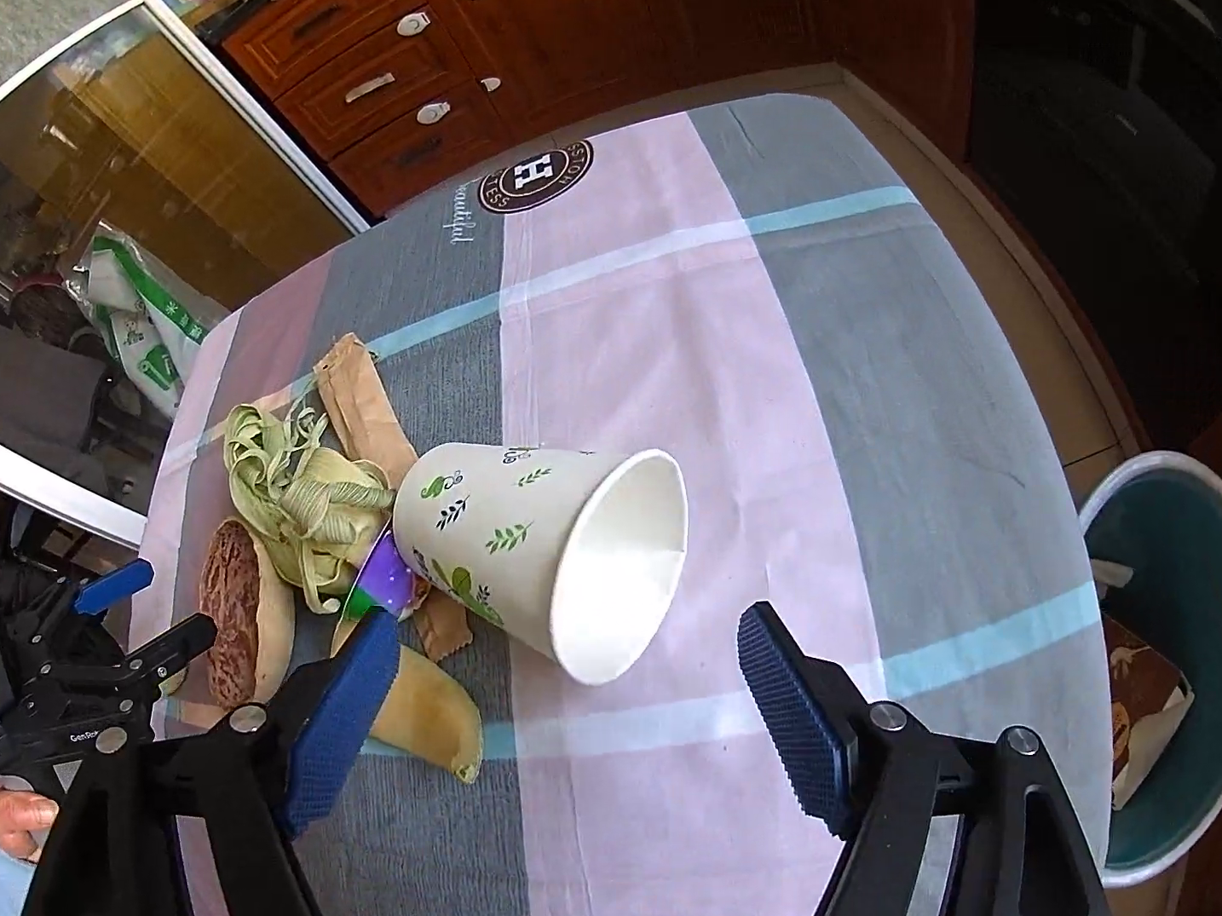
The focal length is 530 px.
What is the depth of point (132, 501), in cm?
129.9
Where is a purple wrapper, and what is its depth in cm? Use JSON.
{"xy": [389, 580], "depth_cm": 18.1}
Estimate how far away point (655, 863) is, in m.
0.142
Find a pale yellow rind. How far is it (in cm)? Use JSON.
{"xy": [431, 712], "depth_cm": 17.7}
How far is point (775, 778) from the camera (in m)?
0.141
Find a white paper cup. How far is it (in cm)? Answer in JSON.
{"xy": [550, 559], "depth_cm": 12.4}
